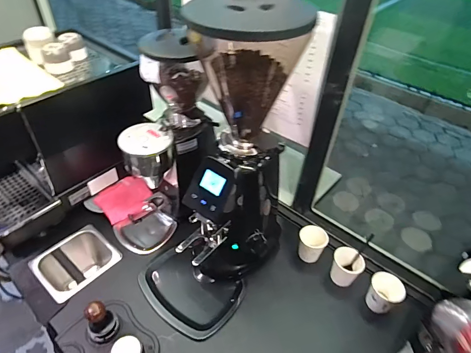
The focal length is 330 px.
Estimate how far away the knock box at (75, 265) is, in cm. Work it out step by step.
Edges: (43, 287), (106, 239)
Real span ≈ 21.3 cm
Apparent span = √((106 - 43)² + (287 - 239)²) = 79 px
Distance from the camera = focal length · real span / apparent span = 330 · 21.3 / 79 = 89.0 cm
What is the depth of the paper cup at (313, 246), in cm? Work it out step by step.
Edges: (312, 224), (312, 263)
Real span ≈ 10.0 cm
Apparent span = 263 - 224 = 39 px
Distance from the camera = focal length · real span / apparent span = 330 · 10.0 / 39 = 84.6 cm
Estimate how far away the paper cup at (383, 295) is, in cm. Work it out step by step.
Edges: (383, 271), (383, 314)
Real span ≈ 9.9 cm
Apparent span = 314 - 271 = 43 px
Distance from the camera = focal length · real span / apparent span = 330 · 9.9 / 43 = 76.0 cm
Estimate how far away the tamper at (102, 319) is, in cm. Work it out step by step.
Edges: (100, 301), (100, 344)
Real span ≈ 8.8 cm
Apparent span = 344 - 301 = 43 px
Distance from the camera = focal length · real span / apparent span = 330 · 8.8 / 43 = 67.5 cm
